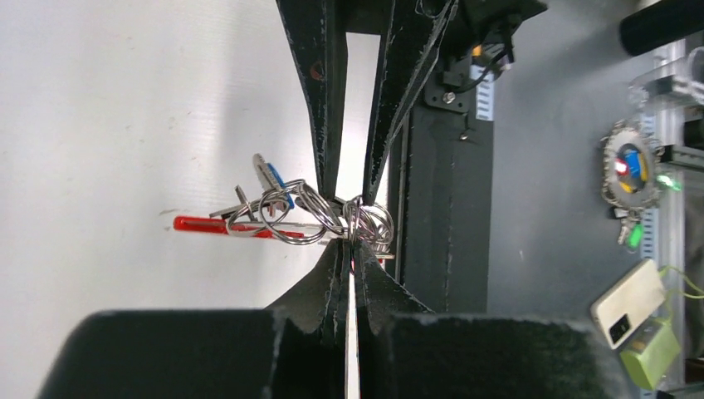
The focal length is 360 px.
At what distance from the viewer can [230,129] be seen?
367 mm

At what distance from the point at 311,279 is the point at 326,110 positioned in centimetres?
6.1

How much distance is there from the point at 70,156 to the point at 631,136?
77.7cm

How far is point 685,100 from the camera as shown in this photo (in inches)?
25.63

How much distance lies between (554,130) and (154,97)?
1.752 ft

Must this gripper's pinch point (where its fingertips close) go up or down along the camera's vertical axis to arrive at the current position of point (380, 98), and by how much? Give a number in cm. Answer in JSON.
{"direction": "up", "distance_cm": 5.4}

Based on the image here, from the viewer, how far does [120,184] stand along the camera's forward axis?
329 millimetres

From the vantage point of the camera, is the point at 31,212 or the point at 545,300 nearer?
the point at 31,212

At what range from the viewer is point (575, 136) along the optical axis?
1.843 feet

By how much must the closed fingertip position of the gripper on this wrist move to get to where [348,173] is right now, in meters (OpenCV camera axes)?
(-0.008, -0.052, 0.263)

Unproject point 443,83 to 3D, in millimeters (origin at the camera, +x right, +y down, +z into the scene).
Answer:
(110, -150, 452)

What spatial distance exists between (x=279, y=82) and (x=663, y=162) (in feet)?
2.217

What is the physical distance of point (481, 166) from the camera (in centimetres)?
48.4

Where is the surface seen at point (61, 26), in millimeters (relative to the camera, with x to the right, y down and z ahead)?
(-263, -158, 318)

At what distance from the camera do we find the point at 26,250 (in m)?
0.302

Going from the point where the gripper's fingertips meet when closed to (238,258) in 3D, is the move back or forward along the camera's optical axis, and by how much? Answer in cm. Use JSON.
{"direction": "forward", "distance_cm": 21.5}

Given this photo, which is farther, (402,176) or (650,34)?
(650,34)

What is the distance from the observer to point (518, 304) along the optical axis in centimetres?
50.2

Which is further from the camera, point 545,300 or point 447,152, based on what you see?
point 545,300

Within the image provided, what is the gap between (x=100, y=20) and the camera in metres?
0.329

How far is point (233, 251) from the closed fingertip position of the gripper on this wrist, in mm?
248

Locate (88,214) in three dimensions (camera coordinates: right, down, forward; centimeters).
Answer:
(-24.0, 1.1, 31.9)

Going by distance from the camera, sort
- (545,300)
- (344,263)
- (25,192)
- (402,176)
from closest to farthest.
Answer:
1. (344,263)
2. (25,192)
3. (402,176)
4. (545,300)

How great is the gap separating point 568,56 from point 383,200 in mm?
402

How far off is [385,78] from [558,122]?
0.529 metres

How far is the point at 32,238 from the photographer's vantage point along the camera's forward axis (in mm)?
303

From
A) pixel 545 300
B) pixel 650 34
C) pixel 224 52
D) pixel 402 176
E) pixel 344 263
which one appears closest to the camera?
pixel 344 263
